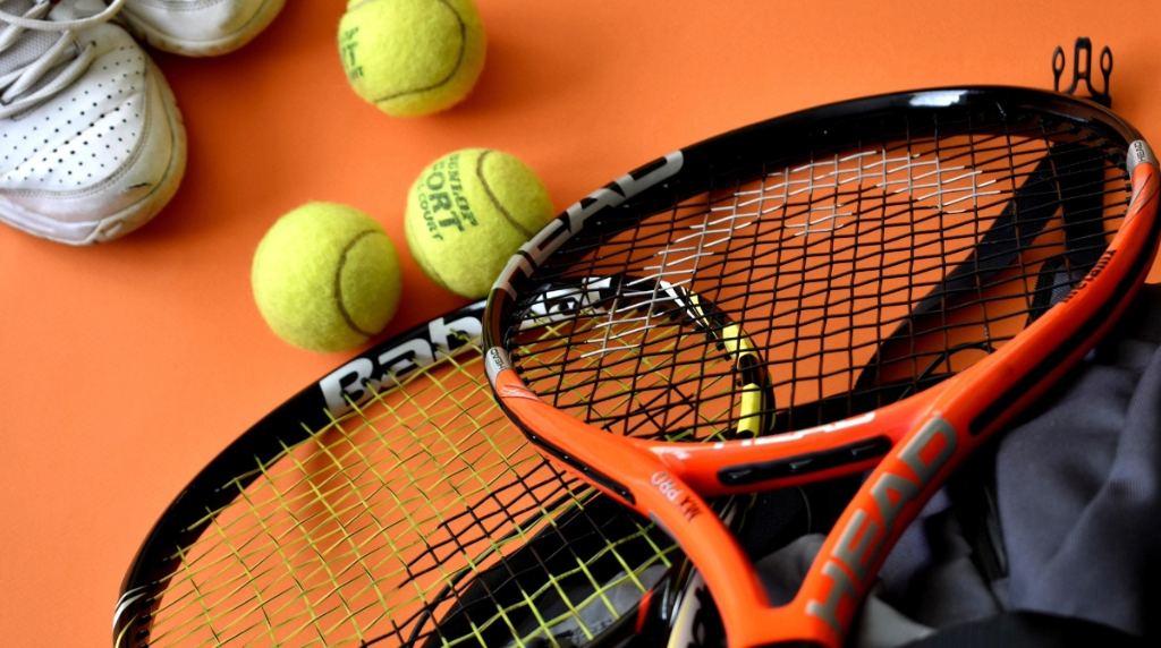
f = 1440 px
Operator: What width must the gripper clear to close on the black clip at x=1084, y=71? Tell me briefly.
Robot: Something like 2.6 centimetres.
Operator: How wide is the tennis ball at x=327, y=278, for grasping purposes? Tell me briefly.
Robot: That'd be about 6.7 centimetres.
